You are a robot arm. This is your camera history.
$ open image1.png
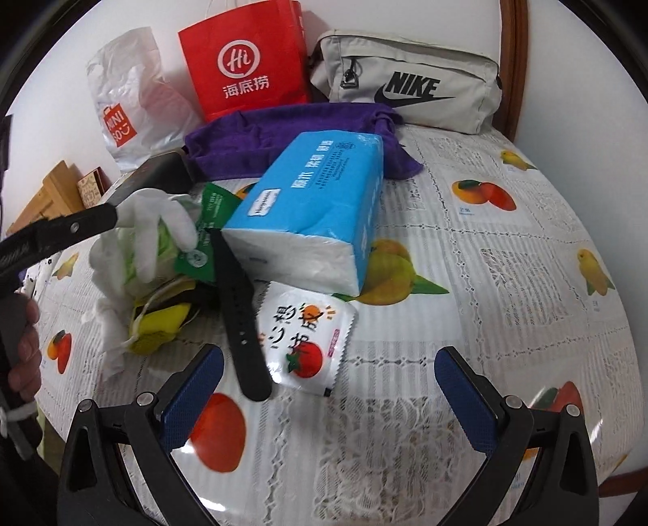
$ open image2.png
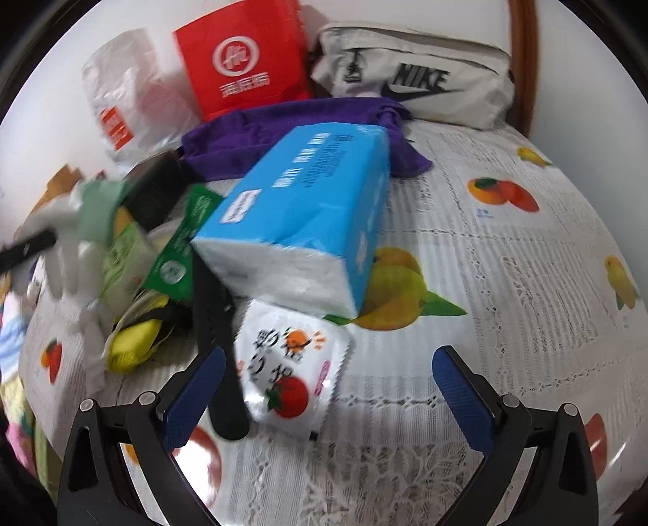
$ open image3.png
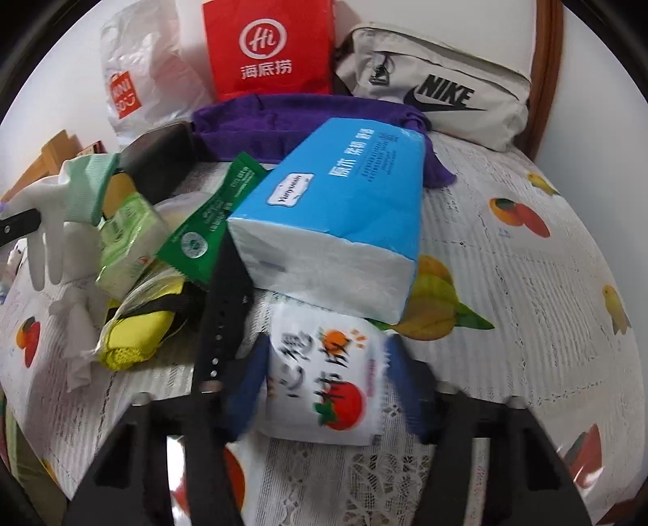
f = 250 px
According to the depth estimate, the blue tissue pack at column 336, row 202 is 4 in from the camera.
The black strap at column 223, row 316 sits 5 in from the camera.
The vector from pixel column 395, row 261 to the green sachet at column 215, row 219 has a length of 4 in.
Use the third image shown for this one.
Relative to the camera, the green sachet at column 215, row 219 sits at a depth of 6 in.
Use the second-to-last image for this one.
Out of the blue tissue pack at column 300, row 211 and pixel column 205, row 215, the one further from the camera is pixel column 205, row 215.
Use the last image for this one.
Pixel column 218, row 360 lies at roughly 4 in from the camera.
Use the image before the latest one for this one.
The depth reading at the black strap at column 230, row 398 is 4 in.
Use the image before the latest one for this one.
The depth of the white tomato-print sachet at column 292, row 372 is 5 in.
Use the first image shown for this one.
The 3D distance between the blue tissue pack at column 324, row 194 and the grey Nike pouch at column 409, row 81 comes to 14 in.
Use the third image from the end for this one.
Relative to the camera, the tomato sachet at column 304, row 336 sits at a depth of 6 in.
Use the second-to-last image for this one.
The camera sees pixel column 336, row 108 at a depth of 14 in.
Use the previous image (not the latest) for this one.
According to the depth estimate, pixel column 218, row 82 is 13 in from the camera.
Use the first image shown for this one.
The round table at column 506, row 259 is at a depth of 7 in.
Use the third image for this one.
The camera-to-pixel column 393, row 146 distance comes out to 6 in.
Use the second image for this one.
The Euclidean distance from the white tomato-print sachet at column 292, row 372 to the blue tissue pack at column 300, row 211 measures 3 in.
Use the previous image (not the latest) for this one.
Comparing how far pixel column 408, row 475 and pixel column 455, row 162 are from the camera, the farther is pixel column 455, row 162.
